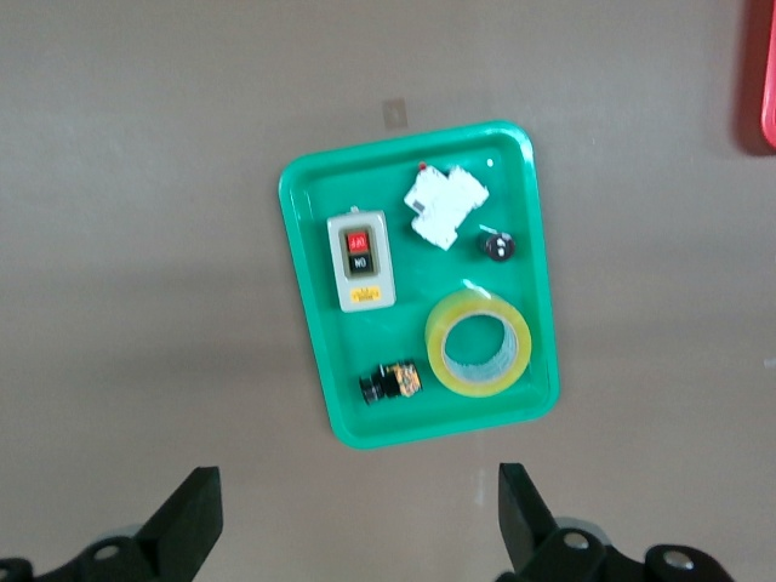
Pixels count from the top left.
Give the position of the tape in the camera frame (x right, y up, z backward), in mm.
94, -93, -512

